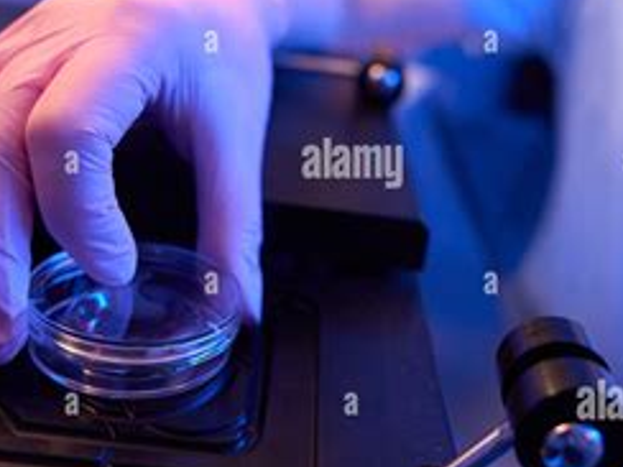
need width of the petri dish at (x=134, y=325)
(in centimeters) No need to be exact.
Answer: 6 cm or so.
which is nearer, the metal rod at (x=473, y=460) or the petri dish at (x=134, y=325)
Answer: The closer one is the metal rod.
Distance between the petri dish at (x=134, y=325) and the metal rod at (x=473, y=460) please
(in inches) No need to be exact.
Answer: About 4 in.
